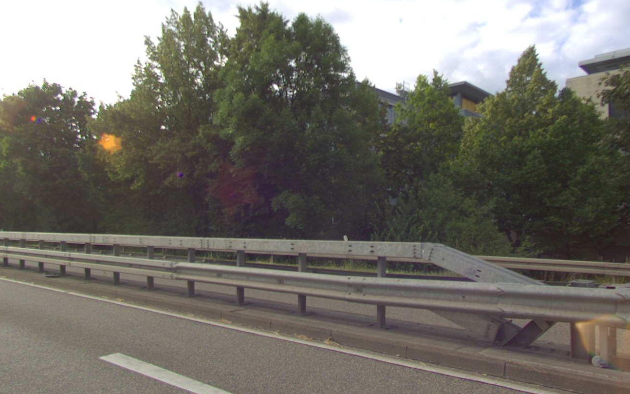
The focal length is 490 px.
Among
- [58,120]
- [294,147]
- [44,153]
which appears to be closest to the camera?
[294,147]

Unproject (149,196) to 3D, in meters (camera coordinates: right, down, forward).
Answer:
(-10.45, -0.04, 30.07)

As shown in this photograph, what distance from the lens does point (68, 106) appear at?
141 feet

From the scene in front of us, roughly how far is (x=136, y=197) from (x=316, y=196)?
42.9 ft

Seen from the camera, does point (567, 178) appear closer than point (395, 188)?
Yes

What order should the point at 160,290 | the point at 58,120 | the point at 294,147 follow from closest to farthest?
the point at 160,290, the point at 294,147, the point at 58,120

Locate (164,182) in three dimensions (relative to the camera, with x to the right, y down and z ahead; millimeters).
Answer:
(-8758, -842, 27816)

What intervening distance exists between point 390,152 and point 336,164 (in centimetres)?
1158

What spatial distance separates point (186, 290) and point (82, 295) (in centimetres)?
206

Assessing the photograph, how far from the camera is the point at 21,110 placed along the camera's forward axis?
3931 centimetres

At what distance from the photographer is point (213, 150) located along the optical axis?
23055mm

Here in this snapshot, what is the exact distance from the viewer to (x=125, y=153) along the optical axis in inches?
1052

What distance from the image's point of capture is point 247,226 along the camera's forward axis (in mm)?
25057

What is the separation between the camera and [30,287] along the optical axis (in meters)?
10.4

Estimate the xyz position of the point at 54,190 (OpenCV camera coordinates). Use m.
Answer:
(-20.90, -0.53, 37.76)

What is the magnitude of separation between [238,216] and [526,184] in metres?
14.3

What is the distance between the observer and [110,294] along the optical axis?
901 centimetres

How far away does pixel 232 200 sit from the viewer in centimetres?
2493

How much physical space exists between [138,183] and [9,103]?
838 inches

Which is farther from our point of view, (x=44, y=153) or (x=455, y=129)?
(x=44, y=153)

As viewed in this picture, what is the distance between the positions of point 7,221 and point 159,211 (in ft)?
86.3

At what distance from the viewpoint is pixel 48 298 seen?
29.9ft

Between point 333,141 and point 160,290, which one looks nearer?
point 160,290
